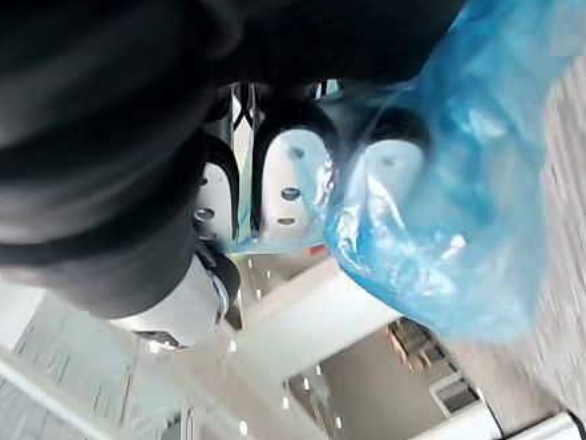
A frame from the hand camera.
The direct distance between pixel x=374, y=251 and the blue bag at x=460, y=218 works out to 0.6 inches.
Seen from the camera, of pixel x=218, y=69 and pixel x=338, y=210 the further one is pixel x=338, y=210.
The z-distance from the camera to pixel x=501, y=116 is 2.9 inches.
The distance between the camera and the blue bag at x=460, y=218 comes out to 3.0 inches.
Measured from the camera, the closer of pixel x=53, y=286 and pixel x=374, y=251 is pixel x=53, y=286.
